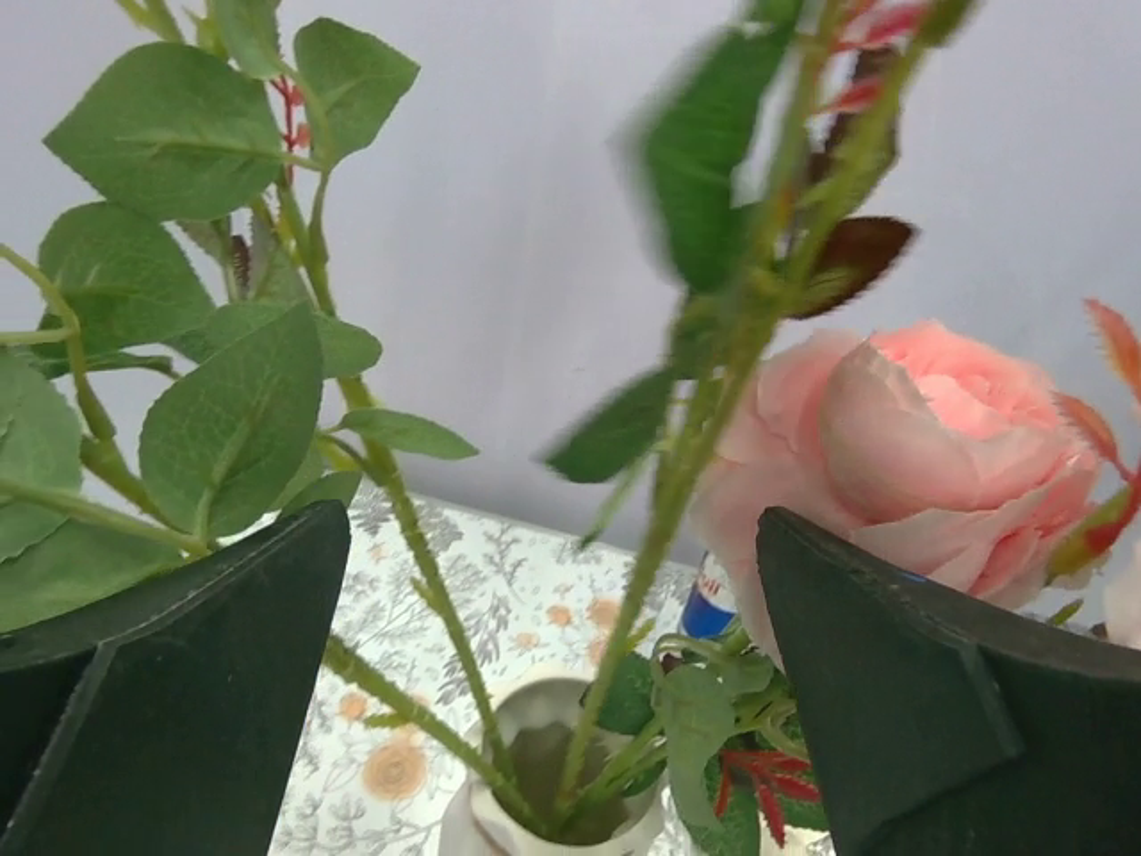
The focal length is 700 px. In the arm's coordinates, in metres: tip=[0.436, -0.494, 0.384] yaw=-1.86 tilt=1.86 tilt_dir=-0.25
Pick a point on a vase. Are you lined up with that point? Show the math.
Vase: at (544, 785)
Where the gripper would land if lowered straight down: (503, 812)
Error right in the picture ≈ 0.013 m
Error up in the picture ≈ 0.015 m
Picture right, in the arm's axes = (cos(yaw), sin(yaw)) = (cos(-1.86), sin(-1.86)) = (-0.285, -0.958)
Picture up, in the arm's axes = (-sin(yaw), cos(yaw)) = (0.958, -0.285)
Move = error right × picture right + error up × picture up = 0.013 × (-0.285, -0.958) + 0.015 × (0.958, -0.285) = (0.011, -0.017) m
New position = tip + move = (0.436, -0.494) + (0.011, -0.017) = (0.447, -0.511) m
Length of the move = √(0.011² + (-0.017)²) = 0.02025 m
Lined up (within 0.02 m)? 0.02025 ≥ 0.02, so no
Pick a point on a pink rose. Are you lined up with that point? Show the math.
Pink rose: at (910, 464)
Where the gripper would land if lowered straight down: (503, 812)
Error right in the picture ≈ 0.052 m
Error up in the picture ≈ -0.026 m, ignoring height (the point only appears above the landing spot because of the viewpoint)
Picture right, in the arm's axes = (cos(yaw), sin(yaw)) = (cos(-1.86), sin(-1.86)) = (-0.285, -0.958)
Picture up, in the arm's axes = (-sin(yaw), cos(yaw)) = (0.958, -0.285)
Move = error right × picture right + error up × picture up = 0.052 × (-0.285, -0.958) + (-0.026) × (0.958, -0.285) = (-0.040, -0.042) m
New position = tip + move = (0.436, -0.494) + (-0.040, -0.042) = (0.396, -0.536) m
Length of the move = √((-0.040)² + (-0.042)²) = 0.058 m
Lined up (within 0.02 m)? 0.058 ≥ 0.02, so no
